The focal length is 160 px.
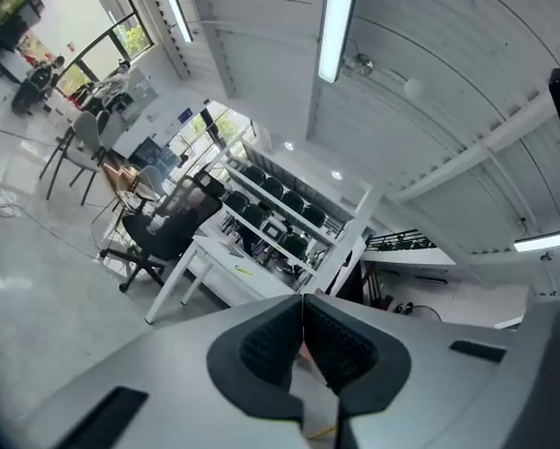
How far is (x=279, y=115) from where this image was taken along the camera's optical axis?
9.970 ft

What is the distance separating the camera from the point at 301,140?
2.982 m

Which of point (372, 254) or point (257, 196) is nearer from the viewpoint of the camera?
point (257, 196)

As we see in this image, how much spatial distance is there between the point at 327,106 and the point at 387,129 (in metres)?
0.979

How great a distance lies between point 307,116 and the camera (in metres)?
2.305

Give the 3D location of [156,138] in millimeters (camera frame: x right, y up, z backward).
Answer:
(-3953, 2612, -4342)

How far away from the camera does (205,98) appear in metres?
4.748

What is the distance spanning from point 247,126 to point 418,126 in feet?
26.443

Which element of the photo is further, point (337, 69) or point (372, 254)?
point (372, 254)

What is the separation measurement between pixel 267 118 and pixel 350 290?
5867 millimetres

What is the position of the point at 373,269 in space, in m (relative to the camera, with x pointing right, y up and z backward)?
(3.938, -2.000, -6.278)

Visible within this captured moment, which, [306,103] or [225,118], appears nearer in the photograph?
[306,103]

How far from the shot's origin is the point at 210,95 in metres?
3.534

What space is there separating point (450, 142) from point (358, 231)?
5.876 ft

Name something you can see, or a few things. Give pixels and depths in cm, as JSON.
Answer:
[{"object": "knife", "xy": [243, 269], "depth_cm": 120.9}]

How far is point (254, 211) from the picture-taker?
2283 mm

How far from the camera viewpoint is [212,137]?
679.5cm

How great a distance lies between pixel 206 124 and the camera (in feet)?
19.573
